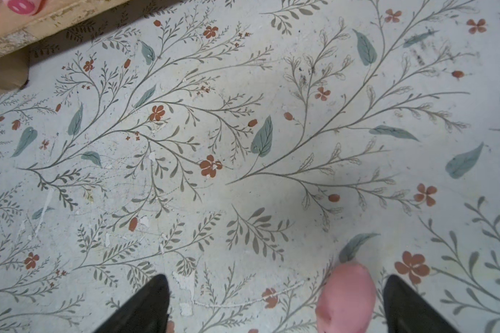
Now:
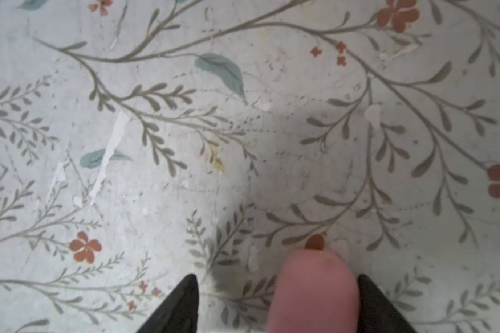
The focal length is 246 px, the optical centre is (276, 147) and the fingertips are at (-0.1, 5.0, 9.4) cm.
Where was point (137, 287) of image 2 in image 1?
[54, 273]
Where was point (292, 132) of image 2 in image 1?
[120, 174]
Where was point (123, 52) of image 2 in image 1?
[52, 162]
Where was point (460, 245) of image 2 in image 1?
[194, 202]
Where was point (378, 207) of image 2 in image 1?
[158, 196]
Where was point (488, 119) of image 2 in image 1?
[196, 143]
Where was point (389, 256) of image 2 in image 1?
[165, 217]
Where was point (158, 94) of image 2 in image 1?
[66, 175]
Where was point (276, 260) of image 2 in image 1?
[117, 237]
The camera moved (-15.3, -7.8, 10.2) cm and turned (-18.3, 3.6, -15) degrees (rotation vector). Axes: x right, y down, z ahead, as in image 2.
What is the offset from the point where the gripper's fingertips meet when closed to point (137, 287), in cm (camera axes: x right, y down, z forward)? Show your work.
Same point in image 1: (54, 273)
Lens distortion: small
Without the rotation = (54, 273) rotated by (18.3, -3.6, 15) degrees = (26, 130)
Shift in y = 130 - 287 = -157 px
Pixels from centre = 130 - 147 = -17 px
Depth = (focal length * move down - pixels from centre * move ahead) / shift = (246 * (-7.8) - (-17) * 10.2) / (-157) = (-1918.8 - (-173.4)) / (-157) = -1745.4 / (-157) = 11.1 cm
Right of the camera ≈ -6.3 cm
Down from the camera ≈ 5.9 cm
Offset = (right, down, depth) - fingertips = (-6.3, 5.9, 11.1) - (-0.1, 5.0, 9.4) = (-6.2, 0.9, 1.7) cm
Between the fingers? no
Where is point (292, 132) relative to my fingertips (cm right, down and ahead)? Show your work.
Same point in image 1: (120, 174)
Lens distortion: small
Without the rotation = (120, 174) rotated by (18.3, -3.6, 15) degrees = (99, 47)
Shift in x = 99 - 292 = -193 px
Pixels from centre = 99 - 276 = -177 px
Depth = (focal length * move right - pixels from centre * move ahead) / shift = (246 * (-15.3) - (-177) * 10.2) / (-193) = (-3763.8 - (-1805.4)) / (-193) = -1958.4 / (-193) = 10.1 cm
Right of the camera = (x - centre x) * depth / focal length = (292 - 276) * 10.1 / 246 = 0.7 cm
Down from the camera = (y - centre y) * depth / focal length = (132 - 147) * 10.1 / 246 = -0.6 cm
Offset = (right, down, depth) - fingertips = (0.7, -0.6, 10.1) - (-0.1, 5.0, 9.4) = (0.8, -5.6, 0.7) cm
Between the fingers? no
